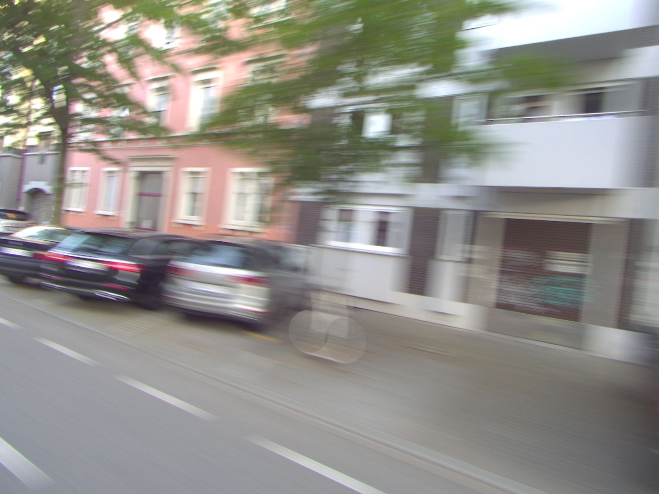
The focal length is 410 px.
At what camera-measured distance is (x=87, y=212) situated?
1956 centimetres

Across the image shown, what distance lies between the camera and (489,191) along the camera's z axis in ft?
31.7

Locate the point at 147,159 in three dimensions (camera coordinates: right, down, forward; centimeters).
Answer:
(-753, -346, 1718)

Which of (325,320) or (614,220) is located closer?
(325,320)

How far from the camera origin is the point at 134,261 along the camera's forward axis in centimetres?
725

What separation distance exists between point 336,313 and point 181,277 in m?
2.67

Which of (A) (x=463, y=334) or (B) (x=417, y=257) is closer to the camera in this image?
(A) (x=463, y=334)

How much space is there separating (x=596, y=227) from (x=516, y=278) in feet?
6.29

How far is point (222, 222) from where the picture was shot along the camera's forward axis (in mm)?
14577

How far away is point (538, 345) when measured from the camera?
880 centimetres

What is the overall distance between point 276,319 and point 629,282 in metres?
7.25

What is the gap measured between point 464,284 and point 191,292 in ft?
20.9

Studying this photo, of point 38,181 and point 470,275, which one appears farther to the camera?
point 38,181

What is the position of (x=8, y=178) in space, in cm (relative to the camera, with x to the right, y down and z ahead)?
(-1900, -387, 2475)

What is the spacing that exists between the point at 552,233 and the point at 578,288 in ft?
4.16

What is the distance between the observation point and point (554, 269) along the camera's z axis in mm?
8883

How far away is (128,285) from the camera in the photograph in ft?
23.0

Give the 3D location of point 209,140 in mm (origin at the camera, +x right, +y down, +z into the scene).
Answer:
(-2109, -1810, 7299)

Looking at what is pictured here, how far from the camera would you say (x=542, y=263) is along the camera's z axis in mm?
9048

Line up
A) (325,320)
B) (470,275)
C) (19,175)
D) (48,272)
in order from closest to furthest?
(325,320)
(48,272)
(470,275)
(19,175)

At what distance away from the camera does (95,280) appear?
277 inches

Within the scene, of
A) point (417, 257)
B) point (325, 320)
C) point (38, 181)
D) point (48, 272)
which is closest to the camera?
point (325, 320)

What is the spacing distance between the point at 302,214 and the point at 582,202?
7495 mm
